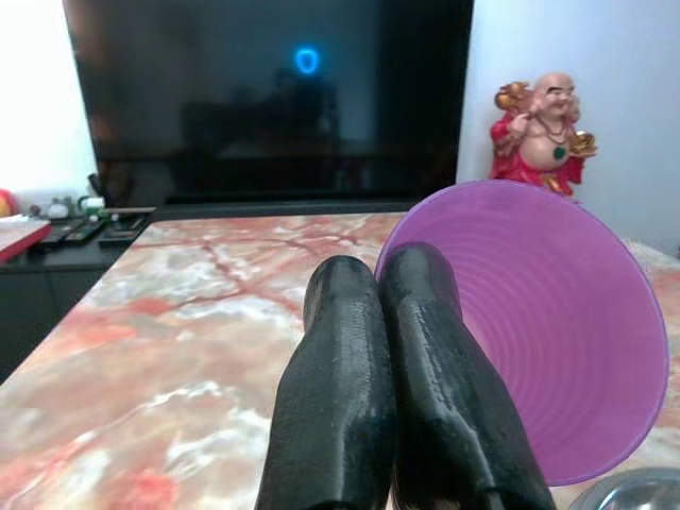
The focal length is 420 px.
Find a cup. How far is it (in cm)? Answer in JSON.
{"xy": [553, 328], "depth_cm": 13.6}
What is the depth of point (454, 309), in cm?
7.9
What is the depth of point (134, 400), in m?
0.36
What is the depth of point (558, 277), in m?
0.13
